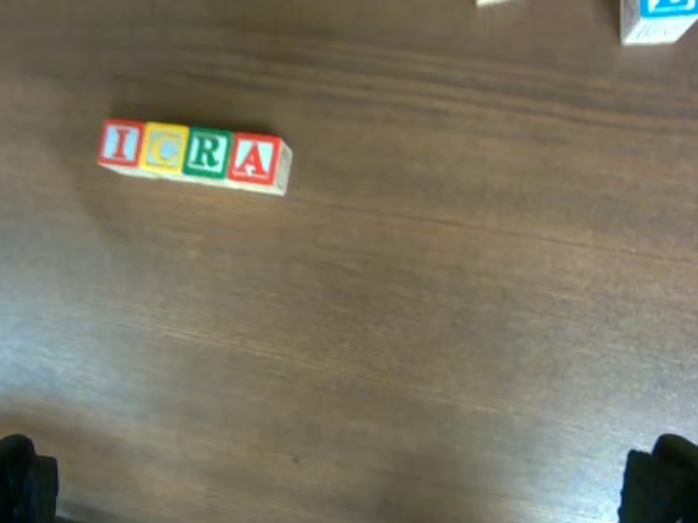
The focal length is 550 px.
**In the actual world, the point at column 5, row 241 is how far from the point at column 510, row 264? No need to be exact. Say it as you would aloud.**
Thirty-five centimetres.

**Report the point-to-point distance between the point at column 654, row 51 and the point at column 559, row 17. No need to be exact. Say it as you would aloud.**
Six centimetres.

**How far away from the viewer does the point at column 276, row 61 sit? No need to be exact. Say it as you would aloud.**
Thirty-seven centimetres.

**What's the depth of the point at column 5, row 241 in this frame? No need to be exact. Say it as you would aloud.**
Thirty-nine centimetres.

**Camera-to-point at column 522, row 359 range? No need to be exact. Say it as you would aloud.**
Thirty-four centimetres.

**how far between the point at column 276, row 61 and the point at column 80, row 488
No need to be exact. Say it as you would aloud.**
Thirty-two centimetres.

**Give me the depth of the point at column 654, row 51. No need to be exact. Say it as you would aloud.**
Thirty-four centimetres.

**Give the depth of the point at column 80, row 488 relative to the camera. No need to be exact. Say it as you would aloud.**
Thirty-seven centimetres.

